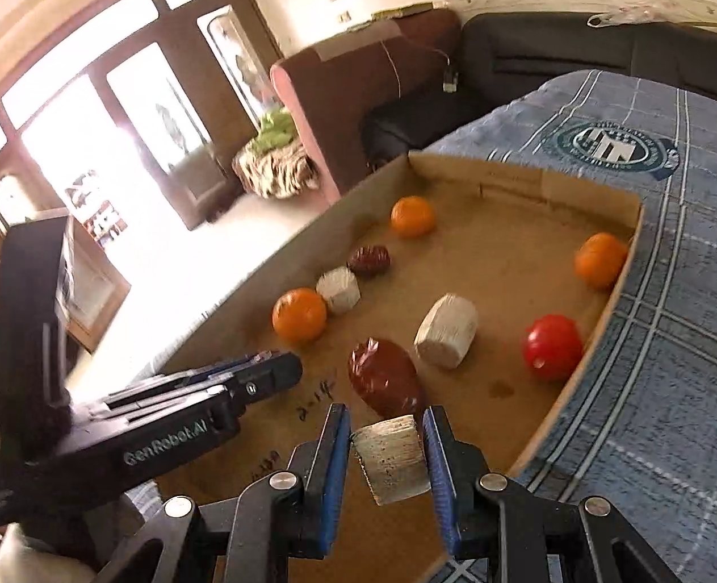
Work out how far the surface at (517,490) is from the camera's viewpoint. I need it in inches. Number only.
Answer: 2.7
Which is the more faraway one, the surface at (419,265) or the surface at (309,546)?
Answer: surface at (419,265)
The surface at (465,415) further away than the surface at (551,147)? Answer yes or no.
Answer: No.
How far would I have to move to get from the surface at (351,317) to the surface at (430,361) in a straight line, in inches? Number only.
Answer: 2.7
